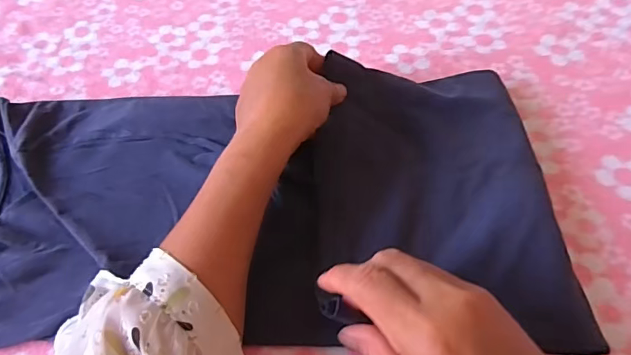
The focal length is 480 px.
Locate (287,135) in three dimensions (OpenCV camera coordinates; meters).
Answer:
(-0.020, -0.028, 0.322)

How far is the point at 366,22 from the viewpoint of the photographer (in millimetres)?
541

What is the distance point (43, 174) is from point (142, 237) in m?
0.12

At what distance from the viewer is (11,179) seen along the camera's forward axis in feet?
1.28

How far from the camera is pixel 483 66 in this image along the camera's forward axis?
0.49m

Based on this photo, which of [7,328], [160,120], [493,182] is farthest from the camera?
[160,120]

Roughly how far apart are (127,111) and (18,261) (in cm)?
16.6

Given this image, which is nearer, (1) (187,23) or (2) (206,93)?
(2) (206,93)

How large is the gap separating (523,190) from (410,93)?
12.8 cm

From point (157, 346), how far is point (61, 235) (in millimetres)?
162

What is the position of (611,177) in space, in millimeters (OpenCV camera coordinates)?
(229, 0, 413)

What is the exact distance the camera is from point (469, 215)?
0.36m

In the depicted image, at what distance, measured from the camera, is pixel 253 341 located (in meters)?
0.32

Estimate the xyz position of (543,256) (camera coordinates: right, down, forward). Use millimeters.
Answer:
(146, 51, 336)

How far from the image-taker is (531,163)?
38.5 cm

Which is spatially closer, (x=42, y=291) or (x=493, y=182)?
(x=42, y=291)

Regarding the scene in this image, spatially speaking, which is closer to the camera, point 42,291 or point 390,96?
point 42,291

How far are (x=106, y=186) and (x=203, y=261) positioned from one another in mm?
161

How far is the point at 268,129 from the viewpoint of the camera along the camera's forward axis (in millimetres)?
316

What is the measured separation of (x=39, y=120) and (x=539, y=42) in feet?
1.62

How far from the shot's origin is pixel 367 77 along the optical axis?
44.5cm

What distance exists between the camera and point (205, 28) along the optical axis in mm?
535

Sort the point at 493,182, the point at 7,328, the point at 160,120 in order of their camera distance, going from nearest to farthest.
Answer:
the point at 7,328 → the point at 493,182 → the point at 160,120
